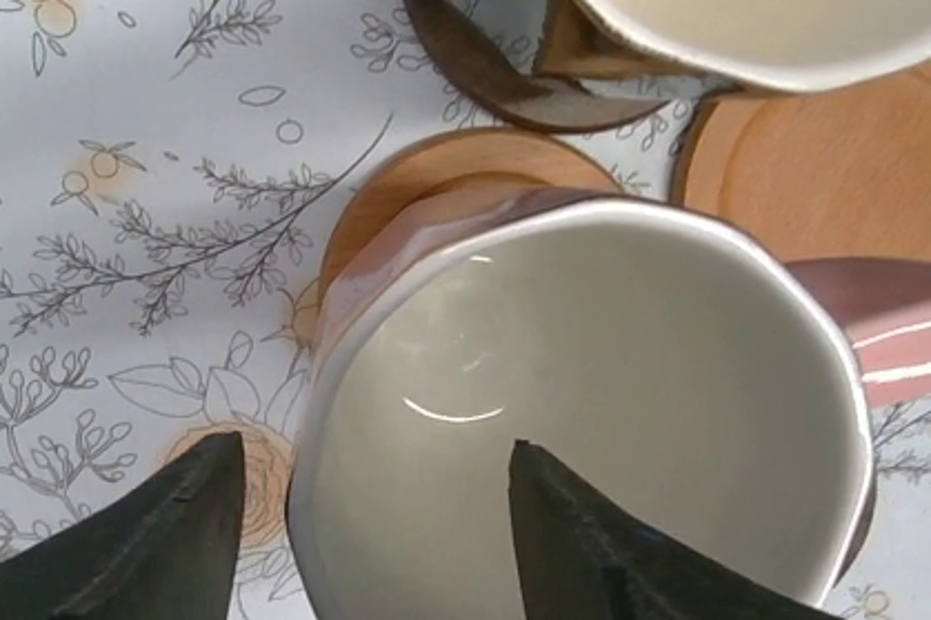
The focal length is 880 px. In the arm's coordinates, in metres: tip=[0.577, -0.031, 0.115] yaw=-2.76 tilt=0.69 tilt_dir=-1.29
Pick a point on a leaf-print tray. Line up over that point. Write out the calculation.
Leaf-print tray: at (54, 81)
Going straight down, the gripper lands at: (351, 357)
Gap right in the picture ≈ -0.074 m
Gap up in the picture ≈ 0.071 m
Picture right, in the arm's axes = (cos(yaw), sin(yaw)) = (cos(-2.76), sin(-2.76)) = (-0.928, -0.372)
Picture up, in the arm's axes = (-sin(yaw), cos(yaw)) = (0.372, -0.928)
Move = gap right × picture right + gap up × picture up = -0.074 × (-0.928, -0.372) + 0.071 × (0.372, -0.928) = (0.095, -0.038) m
Goal = tip + move = (0.577, -0.031) + (0.095, -0.038) = (0.672, -0.069) m
Length of the move = √(0.095² + (-0.038)²) = 0.102 m
Lined up already (within 0.02 m)? 0.102 ≥ 0.02, so no
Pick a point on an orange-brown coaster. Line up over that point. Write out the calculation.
Orange-brown coaster: at (883, 167)
Going straight down, the gripper lands at: (351, 357)
Gap right in the picture ≈ 0.140 m
Gap up in the picture ≈ 0.051 m
Picture right, in the arm's axes = (cos(yaw), sin(yaw)) = (cos(-2.76), sin(-2.76)) = (-0.928, -0.372)
Picture up, in the arm's axes = (-sin(yaw), cos(yaw)) = (0.372, -0.928)
Move = gap right × picture right + gap up × picture up = 0.140 × (-0.928, -0.372) + 0.051 × (0.372, -0.928) = (-0.111, -0.099) m
Goal = tip + move = (0.577, -0.031) + (-0.111, -0.099) = (0.466, -0.130) m
Length of the move = √((-0.111)² + (-0.099)²) = 0.149 m
Lined up already (within 0.02 m)? 0.149 ≥ 0.02, so no
